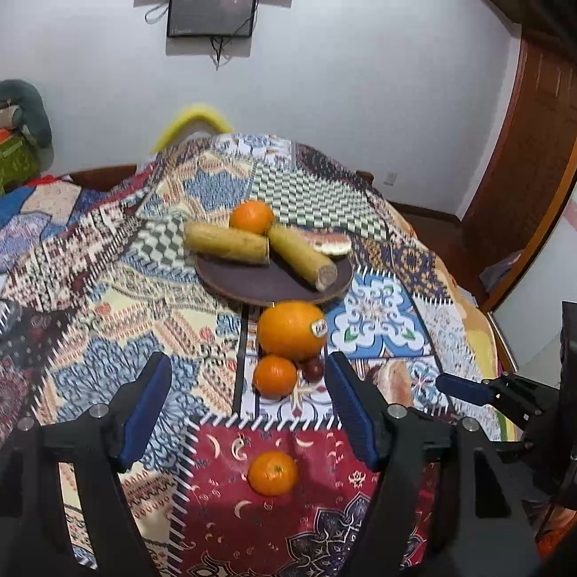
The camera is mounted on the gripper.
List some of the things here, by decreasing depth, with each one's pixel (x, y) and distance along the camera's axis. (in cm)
- large orange fruit: [255, 217], 34.4 cm
- dark round plate: [263, 286], 30.7 cm
- dark red grape: [313, 369], 22.7 cm
- large orange fruit: [294, 330], 21.2 cm
- large orange fruit: [274, 377], 20.7 cm
- large orange fruit: [273, 473], 14.5 cm

